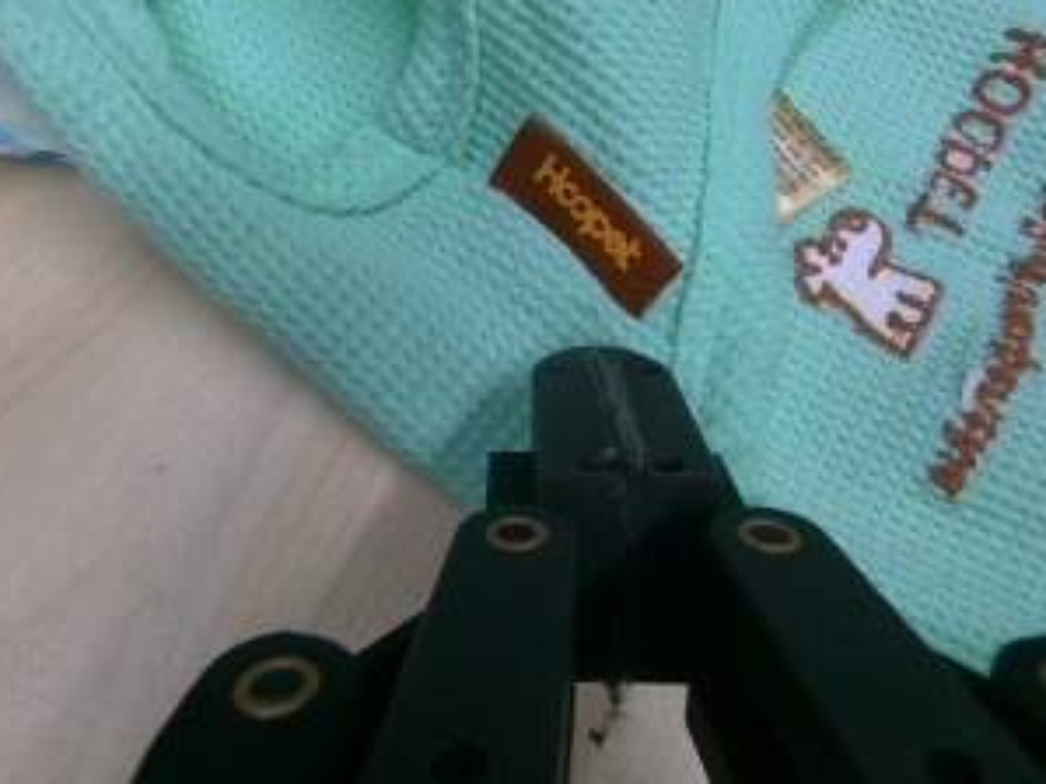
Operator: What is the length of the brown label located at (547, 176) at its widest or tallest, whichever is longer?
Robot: About 2.7 centimetres
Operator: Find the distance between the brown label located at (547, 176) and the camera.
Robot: About 9.8 centimetres
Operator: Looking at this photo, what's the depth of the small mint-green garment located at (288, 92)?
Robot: About 10.0 centimetres
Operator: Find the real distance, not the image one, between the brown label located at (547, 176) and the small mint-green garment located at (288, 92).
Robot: About 3.6 centimetres
